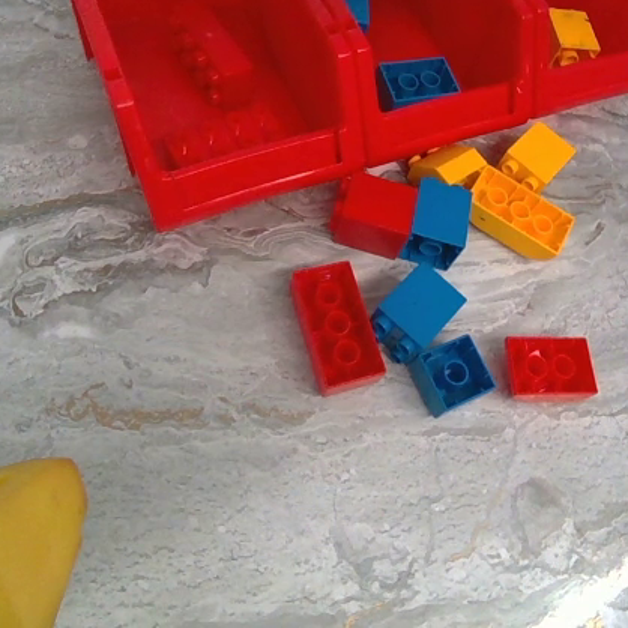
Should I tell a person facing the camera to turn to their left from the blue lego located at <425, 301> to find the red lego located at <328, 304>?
no
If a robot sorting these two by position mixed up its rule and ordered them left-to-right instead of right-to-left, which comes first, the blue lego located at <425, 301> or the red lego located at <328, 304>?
the red lego
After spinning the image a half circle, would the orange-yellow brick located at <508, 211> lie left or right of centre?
left
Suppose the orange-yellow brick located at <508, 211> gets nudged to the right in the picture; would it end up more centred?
no
